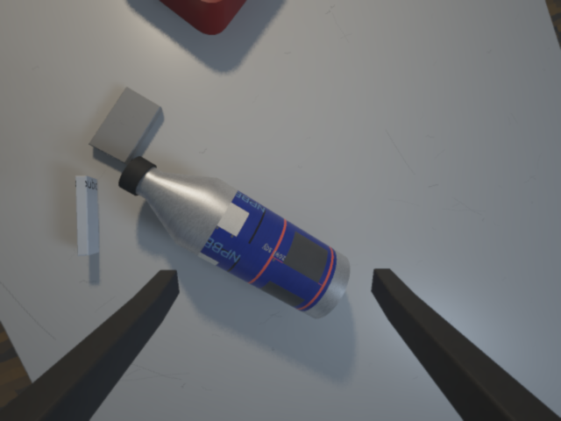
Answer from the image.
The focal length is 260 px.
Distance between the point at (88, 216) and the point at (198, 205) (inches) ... 4 inches
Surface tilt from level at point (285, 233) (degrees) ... 37°
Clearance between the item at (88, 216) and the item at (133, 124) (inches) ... 1 inch
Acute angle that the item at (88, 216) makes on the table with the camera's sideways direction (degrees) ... 88°
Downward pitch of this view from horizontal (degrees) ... 76°
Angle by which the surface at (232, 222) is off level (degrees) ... 10°
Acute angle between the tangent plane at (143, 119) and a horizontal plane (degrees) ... 0°
